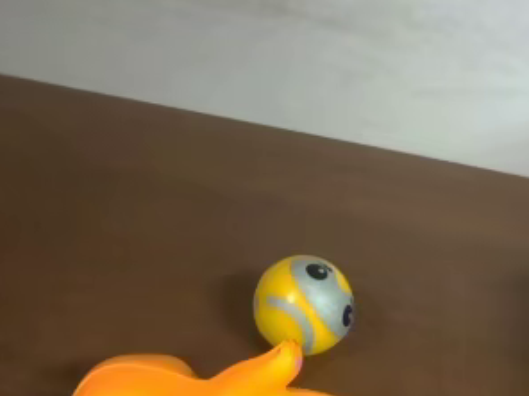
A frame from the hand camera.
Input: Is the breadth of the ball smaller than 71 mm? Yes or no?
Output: yes
